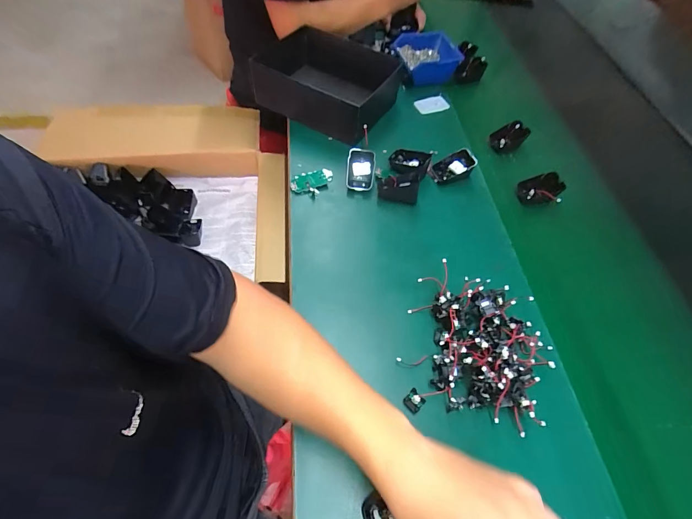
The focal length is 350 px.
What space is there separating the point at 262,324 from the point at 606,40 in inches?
56.33

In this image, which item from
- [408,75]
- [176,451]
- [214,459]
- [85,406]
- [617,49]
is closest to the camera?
[85,406]

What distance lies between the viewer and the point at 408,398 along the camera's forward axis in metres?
0.414

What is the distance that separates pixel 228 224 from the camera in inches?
31.08

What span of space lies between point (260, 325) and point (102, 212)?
0.544 feet

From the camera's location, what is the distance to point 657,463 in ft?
1.406

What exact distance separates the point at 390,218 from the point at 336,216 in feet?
0.283

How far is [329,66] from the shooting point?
0.748 metres

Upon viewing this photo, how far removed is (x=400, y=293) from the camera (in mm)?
491

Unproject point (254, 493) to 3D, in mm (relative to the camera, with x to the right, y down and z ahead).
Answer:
(-118, 304, 449)

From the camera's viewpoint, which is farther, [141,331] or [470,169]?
[470,169]

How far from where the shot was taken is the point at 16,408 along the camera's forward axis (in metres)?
0.185

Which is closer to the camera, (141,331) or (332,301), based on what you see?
(141,331)

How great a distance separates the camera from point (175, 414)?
0.350 meters

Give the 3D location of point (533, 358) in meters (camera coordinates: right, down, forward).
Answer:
(0.241, 0.127, 0.444)

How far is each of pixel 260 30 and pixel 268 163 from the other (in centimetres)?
27.6

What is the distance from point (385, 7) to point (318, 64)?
0.215 meters

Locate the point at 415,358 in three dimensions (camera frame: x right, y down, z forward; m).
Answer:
(0.089, 0.127, 0.443)

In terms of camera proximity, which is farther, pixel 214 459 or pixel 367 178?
pixel 367 178

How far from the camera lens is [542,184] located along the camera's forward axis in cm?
60.3

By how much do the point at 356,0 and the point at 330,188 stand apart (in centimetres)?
46.1

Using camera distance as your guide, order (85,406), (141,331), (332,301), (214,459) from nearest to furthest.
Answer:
(85,406) < (141,331) < (214,459) < (332,301)

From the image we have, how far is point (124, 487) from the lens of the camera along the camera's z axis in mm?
266
